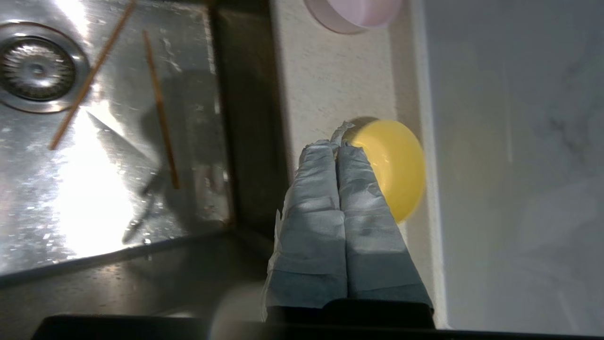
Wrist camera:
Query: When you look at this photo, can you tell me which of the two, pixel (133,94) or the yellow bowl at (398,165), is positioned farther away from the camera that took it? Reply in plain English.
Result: Out of pixel (133,94) and the yellow bowl at (398,165), the one further from the camera is pixel (133,94).
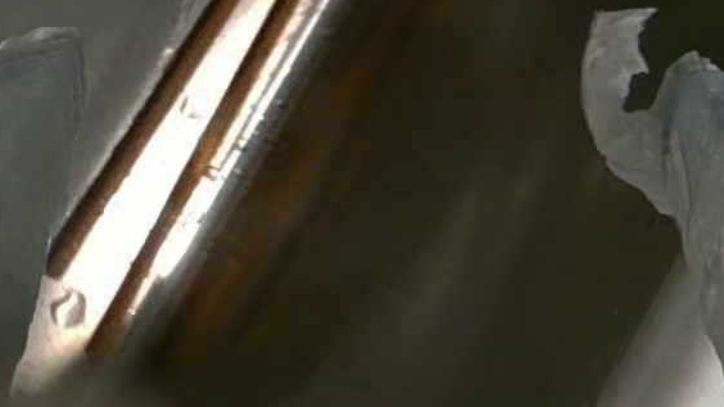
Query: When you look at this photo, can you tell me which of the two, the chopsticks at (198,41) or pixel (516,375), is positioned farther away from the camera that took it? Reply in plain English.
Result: Out of the chopsticks at (198,41) and pixel (516,375), the one further from the camera is the chopsticks at (198,41).
